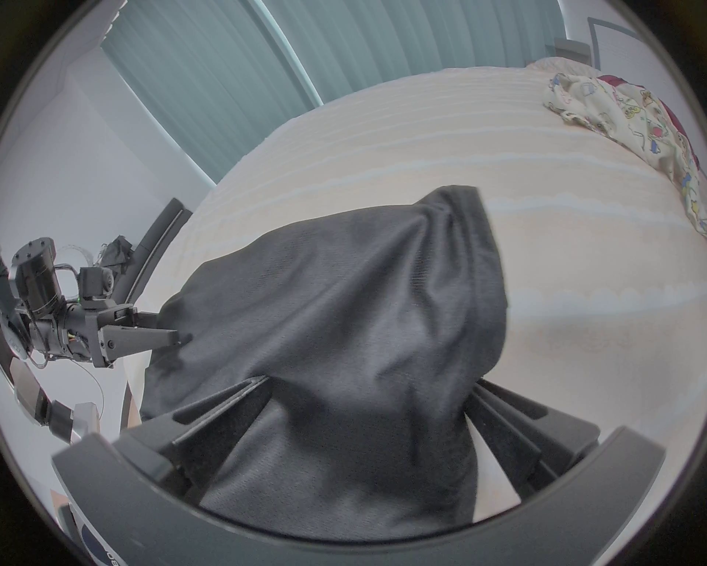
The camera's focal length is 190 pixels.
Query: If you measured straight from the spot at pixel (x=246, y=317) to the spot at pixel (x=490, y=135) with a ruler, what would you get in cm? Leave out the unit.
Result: 30.2
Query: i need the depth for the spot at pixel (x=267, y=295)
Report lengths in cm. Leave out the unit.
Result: 11.9
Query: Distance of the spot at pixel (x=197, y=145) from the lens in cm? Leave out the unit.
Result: 133.4
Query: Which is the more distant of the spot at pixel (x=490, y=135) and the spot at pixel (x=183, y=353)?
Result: spot at pixel (x=490, y=135)
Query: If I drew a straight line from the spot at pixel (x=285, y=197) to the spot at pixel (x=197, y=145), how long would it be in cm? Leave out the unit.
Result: 224.9
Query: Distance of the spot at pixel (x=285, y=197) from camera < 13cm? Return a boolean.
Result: false
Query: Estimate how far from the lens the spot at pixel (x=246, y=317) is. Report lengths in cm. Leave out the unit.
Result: 11.7
